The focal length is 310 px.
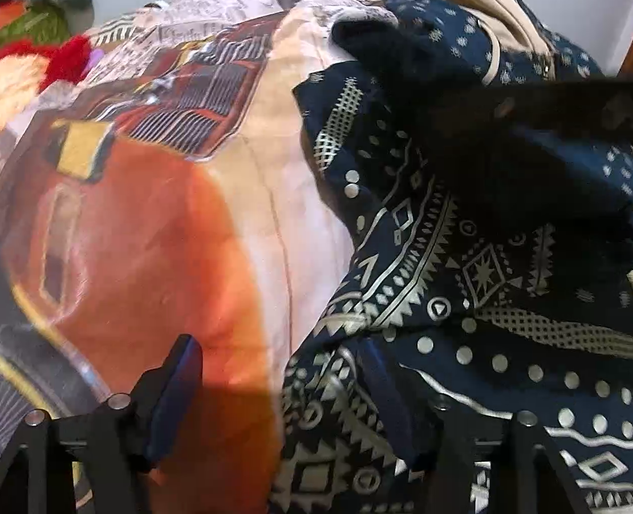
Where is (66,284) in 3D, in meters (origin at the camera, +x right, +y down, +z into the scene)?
(-0.090, 0.010, 0.086)

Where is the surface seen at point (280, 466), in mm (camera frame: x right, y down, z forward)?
(-13, 87, 107)

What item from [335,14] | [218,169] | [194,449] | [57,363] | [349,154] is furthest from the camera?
[335,14]

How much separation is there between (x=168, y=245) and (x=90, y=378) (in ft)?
0.200

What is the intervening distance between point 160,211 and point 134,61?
0.198 m

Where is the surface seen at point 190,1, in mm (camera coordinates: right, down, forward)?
(-147, -326, 269)

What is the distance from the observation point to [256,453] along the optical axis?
11.0cm

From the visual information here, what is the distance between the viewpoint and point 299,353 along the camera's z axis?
5.10 inches

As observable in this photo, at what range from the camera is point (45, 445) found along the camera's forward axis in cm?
4.3

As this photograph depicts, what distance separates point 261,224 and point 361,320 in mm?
65

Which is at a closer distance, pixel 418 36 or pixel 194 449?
pixel 194 449

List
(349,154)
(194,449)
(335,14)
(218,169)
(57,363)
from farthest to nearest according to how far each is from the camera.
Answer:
(335,14) > (349,154) > (218,169) > (194,449) > (57,363)

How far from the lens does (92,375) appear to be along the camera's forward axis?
0.269 feet

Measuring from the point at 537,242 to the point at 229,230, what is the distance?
16.5 cm

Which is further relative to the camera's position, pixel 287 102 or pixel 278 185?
pixel 287 102

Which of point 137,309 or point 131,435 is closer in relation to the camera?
point 131,435

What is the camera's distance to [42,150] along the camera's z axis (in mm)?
97

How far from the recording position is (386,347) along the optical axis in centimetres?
10.5

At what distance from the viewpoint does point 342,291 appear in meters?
0.142

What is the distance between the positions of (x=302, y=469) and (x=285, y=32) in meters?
0.299

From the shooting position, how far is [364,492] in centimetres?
10.0

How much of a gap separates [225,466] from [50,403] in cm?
7.3

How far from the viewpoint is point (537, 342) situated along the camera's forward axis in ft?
0.385
